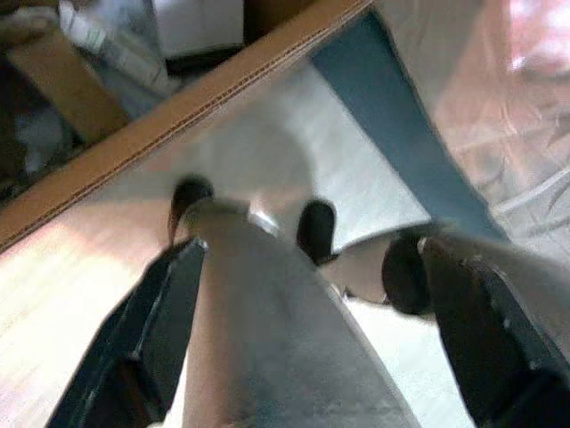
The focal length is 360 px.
Input: What distance is the spot at (449, 28) from the camera at? Reply in plain English.
Output: 39.2 centimetres or so.
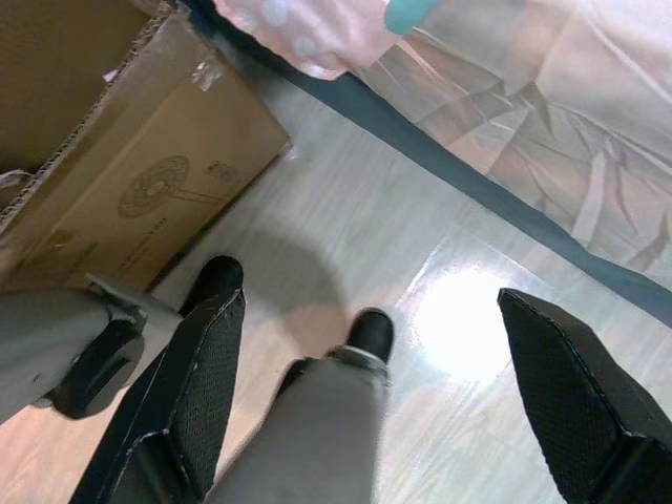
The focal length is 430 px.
Input: What distance is the pale floor at (462, 305) from the camera at? Reply in plain English.
Output: 63.8 centimetres or so.
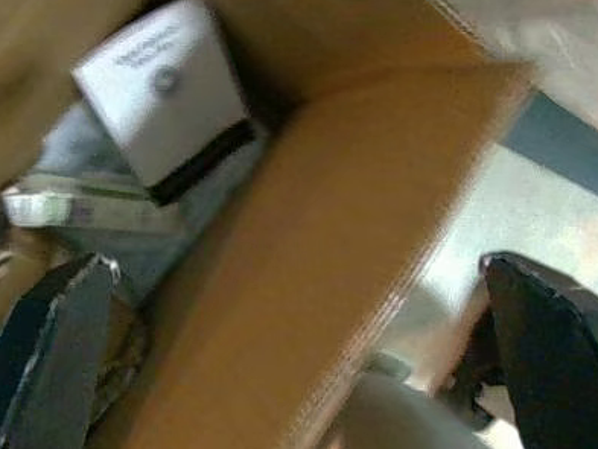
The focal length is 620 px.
Input: What distance is the white carton at (165, 95) from the camera at? Reply in plain English.
Output: 45.6 centimetres or so.
